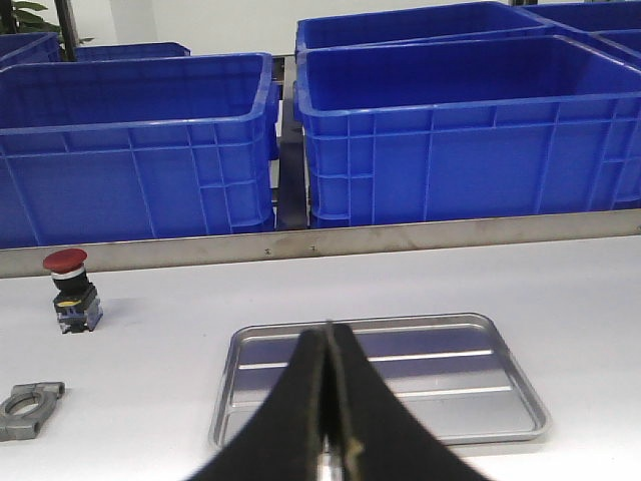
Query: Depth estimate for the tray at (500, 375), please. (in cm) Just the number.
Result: 40.0
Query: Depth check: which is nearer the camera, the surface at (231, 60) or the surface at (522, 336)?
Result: surface at (522, 336)
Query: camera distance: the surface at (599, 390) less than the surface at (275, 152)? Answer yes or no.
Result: Yes
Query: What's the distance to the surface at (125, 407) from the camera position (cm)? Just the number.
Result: 39.0
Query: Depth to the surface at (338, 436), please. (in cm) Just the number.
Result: 8.7
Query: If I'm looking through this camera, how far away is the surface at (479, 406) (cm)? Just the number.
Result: 37.1
